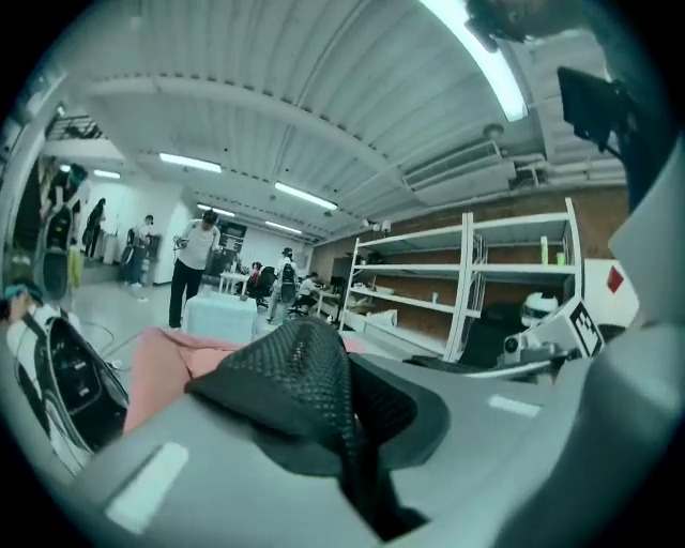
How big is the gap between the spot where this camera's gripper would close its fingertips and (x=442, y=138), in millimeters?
2268

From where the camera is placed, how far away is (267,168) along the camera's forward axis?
2.66 m

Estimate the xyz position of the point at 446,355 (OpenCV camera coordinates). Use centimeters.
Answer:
(101.4, 79.8, 131.3)

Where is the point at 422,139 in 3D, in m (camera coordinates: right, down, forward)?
(0.975, -1.640, 1.520)

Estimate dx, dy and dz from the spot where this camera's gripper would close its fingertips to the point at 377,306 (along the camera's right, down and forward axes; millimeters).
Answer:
(701, 614, 3091)

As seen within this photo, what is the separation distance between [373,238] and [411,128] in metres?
2.58

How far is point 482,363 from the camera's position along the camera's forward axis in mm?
856

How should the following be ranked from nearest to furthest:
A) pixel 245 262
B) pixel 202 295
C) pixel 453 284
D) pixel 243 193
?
pixel 202 295 → pixel 453 284 → pixel 243 193 → pixel 245 262

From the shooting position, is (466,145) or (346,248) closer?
(466,145)

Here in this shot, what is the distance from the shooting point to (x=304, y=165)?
2497mm

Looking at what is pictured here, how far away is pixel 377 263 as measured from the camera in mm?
2846

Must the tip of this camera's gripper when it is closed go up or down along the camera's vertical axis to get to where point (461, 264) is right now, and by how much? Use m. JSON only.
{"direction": "up", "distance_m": 0.142}

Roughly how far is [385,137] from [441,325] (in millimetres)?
2626

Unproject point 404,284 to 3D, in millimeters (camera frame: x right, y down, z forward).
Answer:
(1105, 187, 2787)

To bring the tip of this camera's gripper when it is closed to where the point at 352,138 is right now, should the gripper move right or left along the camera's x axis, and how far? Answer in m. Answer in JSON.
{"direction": "right", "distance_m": 0.126}

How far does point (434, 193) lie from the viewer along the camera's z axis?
2057 mm

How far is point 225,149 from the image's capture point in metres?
2.07

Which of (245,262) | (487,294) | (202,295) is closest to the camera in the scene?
(202,295)

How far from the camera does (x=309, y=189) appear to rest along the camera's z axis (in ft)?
10.90

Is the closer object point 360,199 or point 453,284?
point 453,284

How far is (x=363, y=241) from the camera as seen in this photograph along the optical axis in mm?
4177

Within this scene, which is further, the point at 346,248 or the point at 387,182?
the point at 346,248

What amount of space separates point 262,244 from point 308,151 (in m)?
3.87

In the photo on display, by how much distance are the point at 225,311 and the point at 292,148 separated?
2.47m

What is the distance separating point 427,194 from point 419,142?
0.77 meters

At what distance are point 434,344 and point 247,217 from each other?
5834 mm

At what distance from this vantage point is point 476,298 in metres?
1.65
